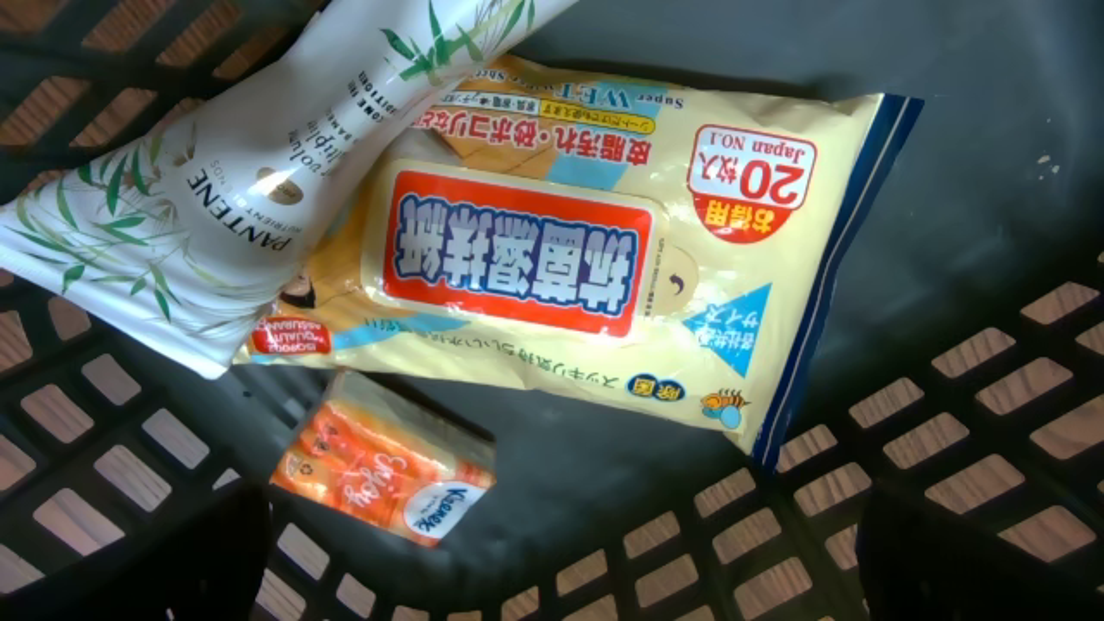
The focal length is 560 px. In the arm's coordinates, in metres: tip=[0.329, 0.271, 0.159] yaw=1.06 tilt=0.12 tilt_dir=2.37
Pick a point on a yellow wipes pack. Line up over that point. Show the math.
Yellow wipes pack: at (570, 259)
Going straight down, the gripper lands at: (542, 320)
Error right in the picture ~ 0.008 m
Error up in the picture ~ 0.020 m
Picture right, in the arm's axes = (cos(yaw), sin(yaw)) = (cos(1.06), sin(1.06)) = (0.489, 0.872)
Picture up, in the arm's axes = (-sin(yaw), cos(yaw)) = (-0.872, 0.489)
Move = error right * picture right + error up * picture up = 0.008 * (0.489, 0.872) + 0.020 * (-0.872, 0.489) = (-0.014, 0.017) m
Target = tip + move = (0.329, 0.271) + (-0.014, 0.017) = (0.315, 0.288) m
Length of the move = sqrt((-0.014)**2 + 0.017**2) = 0.022 m
Lined up before the move (within 0.02 m)? 0.022 >= 0.02, so no
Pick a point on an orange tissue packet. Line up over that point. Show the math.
Orange tissue packet: at (383, 464)
Going straight down, the gripper lands at: (542, 320)
Error right in the picture ~ -0.060 m
Error up in the picture ~ -0.063 m
Picture right, in the arm's axes = (cos(yaw), sin(yaw)) = (cos(1.06), sin(1.06)) = (0.489, 0.872)
Picture up, in the arm's axes = (-sin(yaw), cos(yaw)) = (-0.872, 0.489)
Move = error right * picture right + error up * picture up = -0.060 * (0.489, 0.872) + (-0.063) * (-0.872, 0.489) = (0.026, -0.083) m
Target = tip + move = (0.329, 0.271) + (0.026, -0.083) = (0.355, 0.188) m
Length of the move = sqrt(0.026**2 + (-0.083)**2) = 0.087 m
Lined up before the move (within 0.02 m)? 0.087 >= 0.02, so no
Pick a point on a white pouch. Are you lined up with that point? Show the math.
White pouch: at (259, 156)
Going straight down, the gripper lands at: (542, 320)
Error right in the picture ~ -0.071 m
Error up in the picture ~ 0.053 m
Picture right, in the arm's axes = (cos(yaw), sin(yaw)) = (cos(1.06), sin(1.06)) = (0.489, 0.872)
Picture up, in the arm's axes = (-sin(yaw), cos(yaw)) = (-0.872, 0.489)
Move = error right * picture right + error up * picture up = -0.071 * (0.489, 0.872) + 0.053 * (-0.872, 0.489) = (-0.081, -0.036) m
Target = tip + move = (0.329, 0.271) + (-0.081, -0.036) = (0.248, 0.235) m
Length of the move = sqrt((-0.081)**2 + (-0.036)**2) = 0.089 m
Lined up (within 0.02 m)? 0.089 >= 0.02, so no
